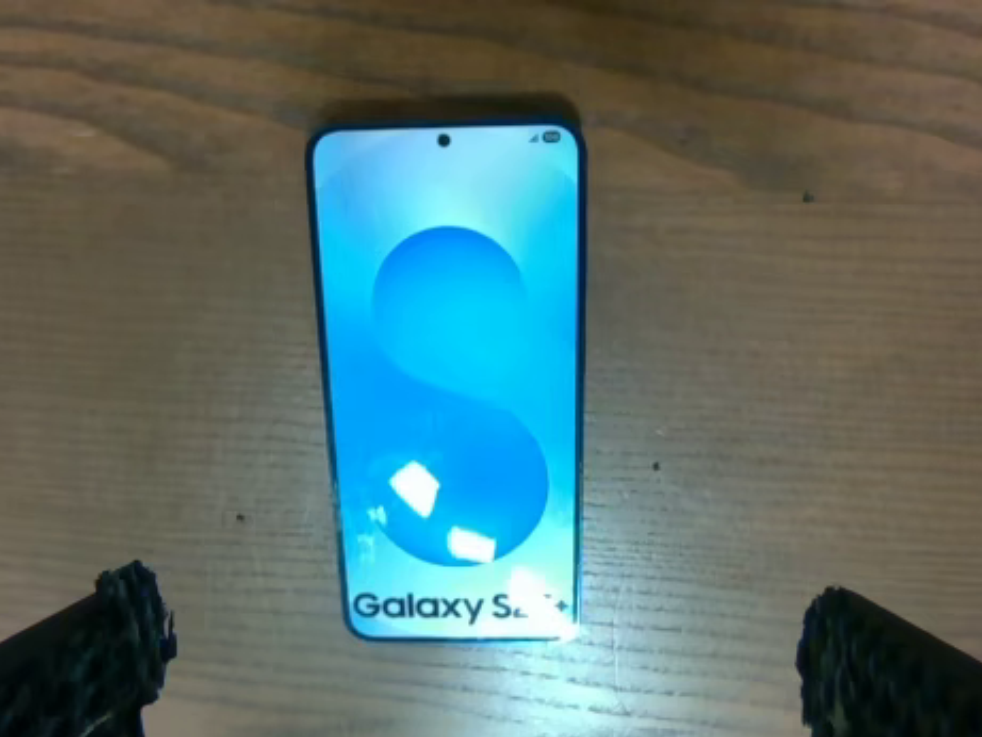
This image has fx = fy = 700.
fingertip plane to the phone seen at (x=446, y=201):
12 cm
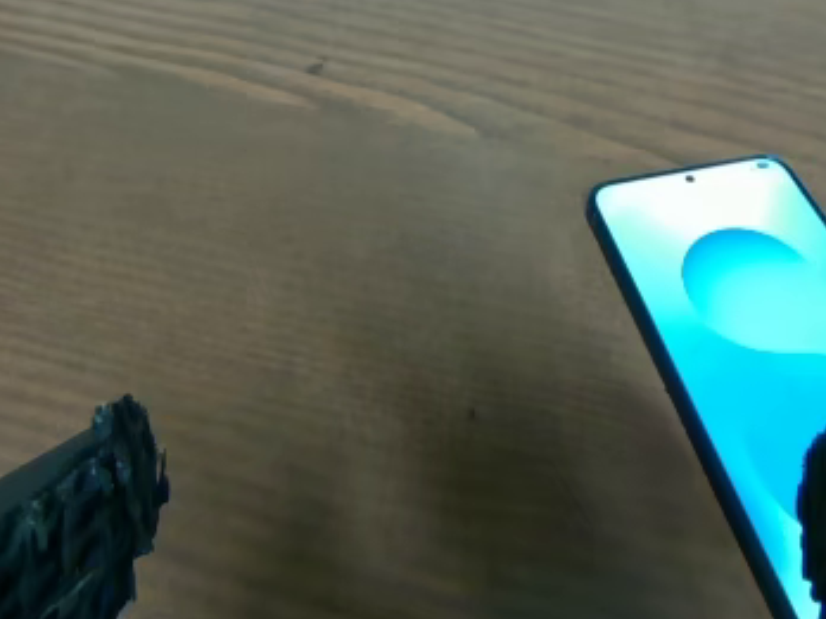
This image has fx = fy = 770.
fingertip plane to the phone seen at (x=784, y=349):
11 cm
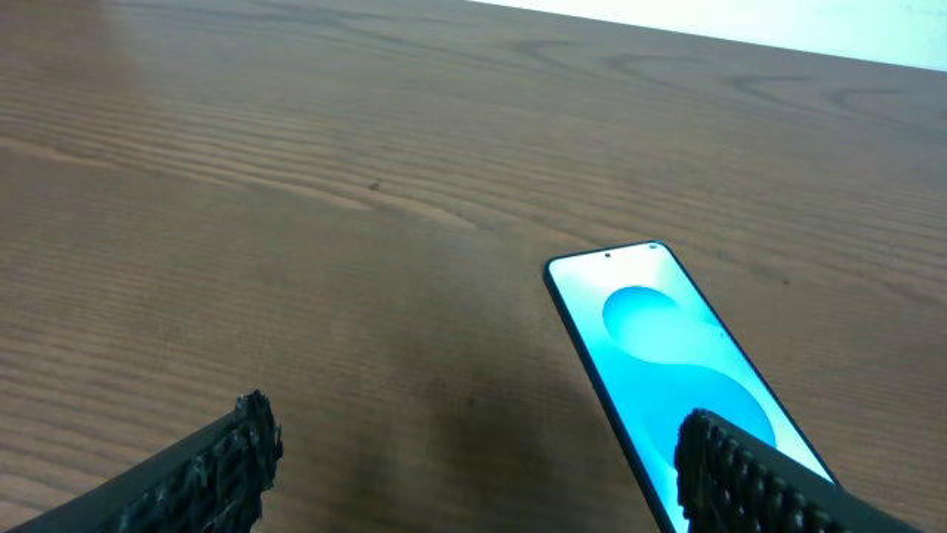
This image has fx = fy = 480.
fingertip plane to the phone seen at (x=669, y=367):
11 cm
